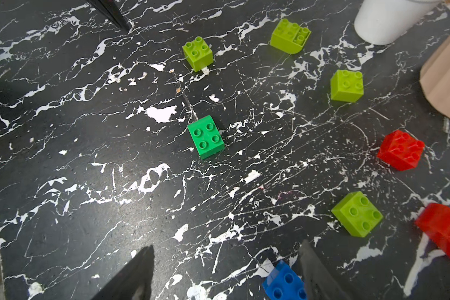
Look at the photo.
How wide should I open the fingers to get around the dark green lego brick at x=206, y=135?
1.2 in
